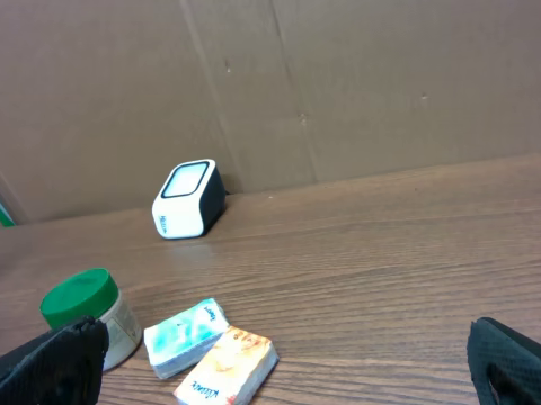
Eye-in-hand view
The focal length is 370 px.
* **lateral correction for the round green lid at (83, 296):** left
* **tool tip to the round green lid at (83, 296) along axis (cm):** 20.0
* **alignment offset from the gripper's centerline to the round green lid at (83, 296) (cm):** left: 20.0 / down: 15.3
